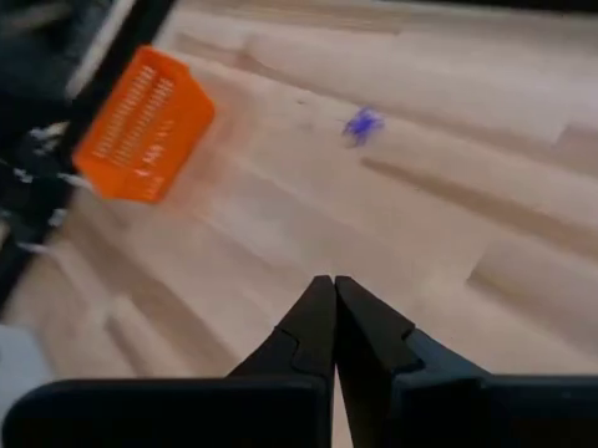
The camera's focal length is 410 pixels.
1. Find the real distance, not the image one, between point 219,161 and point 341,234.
16.5 centimeters
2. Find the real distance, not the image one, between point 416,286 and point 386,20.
22.5 centimeters
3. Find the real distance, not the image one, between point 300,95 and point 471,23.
14.8 centimeters
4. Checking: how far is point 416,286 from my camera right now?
25.9 centimeters
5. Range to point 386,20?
33.6 centimeters
